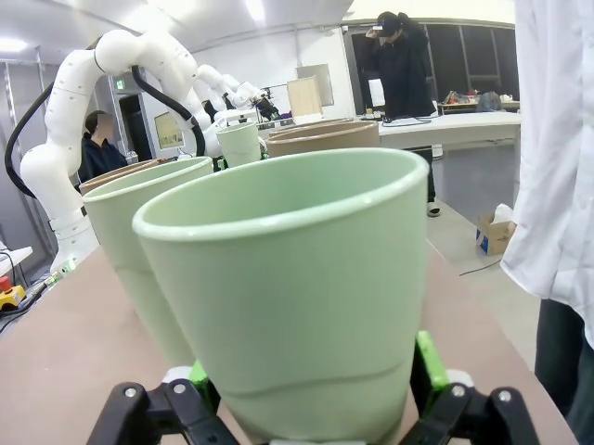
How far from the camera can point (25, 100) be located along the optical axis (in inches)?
109.07

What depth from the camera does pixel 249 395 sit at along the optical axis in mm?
80

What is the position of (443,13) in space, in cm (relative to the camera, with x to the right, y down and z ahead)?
(259.0, -393.7, 460.0)

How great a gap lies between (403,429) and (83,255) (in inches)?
33.86

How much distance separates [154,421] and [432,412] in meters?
0.082

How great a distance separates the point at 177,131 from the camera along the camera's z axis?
2953mm

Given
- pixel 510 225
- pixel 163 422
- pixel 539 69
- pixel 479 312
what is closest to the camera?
pixel 163 422

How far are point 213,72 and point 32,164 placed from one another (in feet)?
5.612

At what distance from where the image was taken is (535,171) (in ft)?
1.242

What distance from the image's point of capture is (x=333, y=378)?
0.240 ft

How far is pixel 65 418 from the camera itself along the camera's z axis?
0.203 metres

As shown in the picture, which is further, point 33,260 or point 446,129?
point 33,260

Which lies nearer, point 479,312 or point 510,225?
point 479,312

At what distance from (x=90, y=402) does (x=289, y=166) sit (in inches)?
10.44

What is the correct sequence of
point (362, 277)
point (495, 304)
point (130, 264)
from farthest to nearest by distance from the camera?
1. point (495, 304)
2. point (130, 264)
3. point (362, 277)

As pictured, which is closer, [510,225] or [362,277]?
[362,277]

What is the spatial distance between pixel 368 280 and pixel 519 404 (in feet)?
0.208

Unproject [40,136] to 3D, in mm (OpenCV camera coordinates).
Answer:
(-3178, -1210, 3117)

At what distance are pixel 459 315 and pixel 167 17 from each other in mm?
4899

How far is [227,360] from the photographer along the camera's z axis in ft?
0.245

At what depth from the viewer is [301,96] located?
83.72 inches

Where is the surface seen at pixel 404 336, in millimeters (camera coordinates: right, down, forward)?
(27, 26, 78)

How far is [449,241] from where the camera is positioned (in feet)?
7.269
